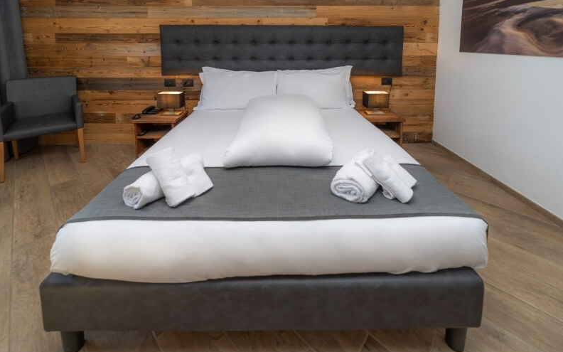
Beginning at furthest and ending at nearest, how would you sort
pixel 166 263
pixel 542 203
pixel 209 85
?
pixel 209 85 > pixel 542 203 > pixel 166 263

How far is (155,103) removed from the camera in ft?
13.6

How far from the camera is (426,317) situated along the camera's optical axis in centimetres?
142

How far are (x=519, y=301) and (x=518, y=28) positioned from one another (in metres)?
1.88

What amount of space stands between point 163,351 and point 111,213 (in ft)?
1.72

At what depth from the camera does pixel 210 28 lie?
3.79m

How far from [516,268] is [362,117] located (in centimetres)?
149

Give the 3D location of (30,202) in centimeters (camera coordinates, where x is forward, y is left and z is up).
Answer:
(289, 170, -18)

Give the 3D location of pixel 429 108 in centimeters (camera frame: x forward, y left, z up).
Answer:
(424, -147, 67)

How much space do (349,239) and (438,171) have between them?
2343 mm

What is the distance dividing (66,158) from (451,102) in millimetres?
3553

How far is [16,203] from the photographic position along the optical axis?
2.87 meters

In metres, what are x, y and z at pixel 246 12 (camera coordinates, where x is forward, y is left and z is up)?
(3.88, 0.32, 1.48)

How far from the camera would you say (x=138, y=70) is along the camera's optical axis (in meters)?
4.06

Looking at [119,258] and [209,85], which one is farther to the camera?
[209,85]

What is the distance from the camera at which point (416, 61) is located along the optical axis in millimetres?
4079

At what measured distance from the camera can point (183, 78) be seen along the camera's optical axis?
400 centimetres

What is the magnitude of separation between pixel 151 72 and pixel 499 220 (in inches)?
126

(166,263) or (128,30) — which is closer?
(166,263)

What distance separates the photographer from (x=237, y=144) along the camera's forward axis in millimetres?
2000

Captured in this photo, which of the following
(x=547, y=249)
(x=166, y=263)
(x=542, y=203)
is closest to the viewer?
(x=166, y=263)

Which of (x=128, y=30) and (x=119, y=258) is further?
(x=128, y=30)

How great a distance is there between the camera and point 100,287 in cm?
139
